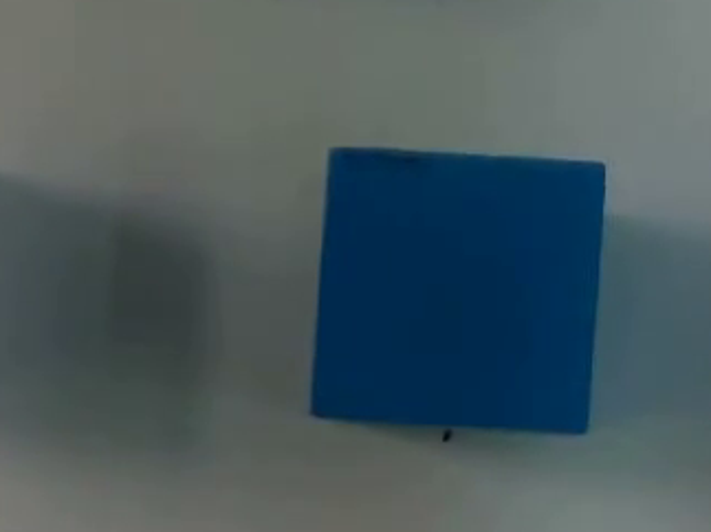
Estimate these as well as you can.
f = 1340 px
> In three-dimensional space, how far apart are the blue cube at (x=461, y=289) and the surface at (x=443, y=322)? A rough figure will do.
7 millimetres
> is the blue cube at (x=461, y=289) closer than 500 millimetres to the camera
Yes
> how far behind the surface at (x=342, y=245), depth-wise, is the surface at (x=7, y=280)? A rough figure will do.
52 millimetres
> What's the camera's distance to the surface at (x=443, y=322)? A rough figure will do.
239 millimetres
> distance from camera to the surface at (x=137, y=100)? A rough figure will do.
297 millimetres
> Checking: how far is the surface at (x=500, y=491) from my camera right now? A rough figure will do.
287 millimetres
> Does the surface at (x=628, y=524) fall at a range of less than 700 millimetres from the camera?
Yes
